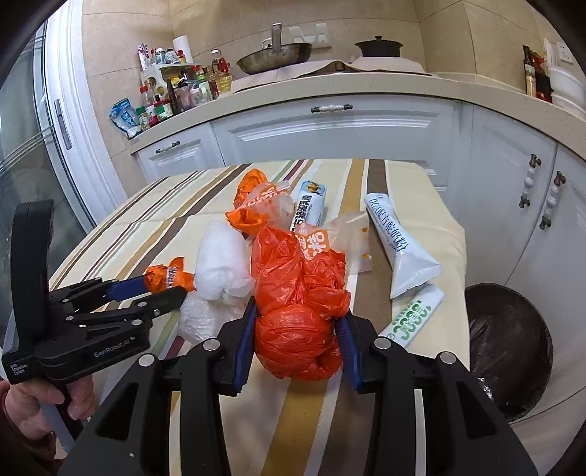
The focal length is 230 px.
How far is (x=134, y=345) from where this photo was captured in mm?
97

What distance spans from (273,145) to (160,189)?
14.38 inches

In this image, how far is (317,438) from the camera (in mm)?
94

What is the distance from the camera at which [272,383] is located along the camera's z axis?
0.127 m

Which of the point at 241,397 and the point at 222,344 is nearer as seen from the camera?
the point at 222,344

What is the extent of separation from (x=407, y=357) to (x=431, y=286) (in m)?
0.100

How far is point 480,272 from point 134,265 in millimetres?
813

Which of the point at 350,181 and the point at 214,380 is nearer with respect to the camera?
the point at 214,380

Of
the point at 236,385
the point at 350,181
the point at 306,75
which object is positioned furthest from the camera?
the point at 306,75

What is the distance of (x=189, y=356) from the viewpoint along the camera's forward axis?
0.224 ft

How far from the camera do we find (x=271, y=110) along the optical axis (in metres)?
0.579

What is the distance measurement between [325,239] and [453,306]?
11.9cm

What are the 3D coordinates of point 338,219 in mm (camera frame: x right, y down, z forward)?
(34, -22, 179)

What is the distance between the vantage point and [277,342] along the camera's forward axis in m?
0.094

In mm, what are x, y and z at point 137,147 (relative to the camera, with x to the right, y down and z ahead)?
(-647, -402, 682)

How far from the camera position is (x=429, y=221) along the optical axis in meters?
0.220

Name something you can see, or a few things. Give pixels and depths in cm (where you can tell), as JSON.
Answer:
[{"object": "white wad", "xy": [221, 260], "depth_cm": 12.4}, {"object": "bin", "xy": [508, 347]}, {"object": "red bag", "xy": [298, 304], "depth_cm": 10.5}, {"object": "clear bag", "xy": [197, 315]}]

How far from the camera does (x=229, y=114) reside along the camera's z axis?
59.7 cm
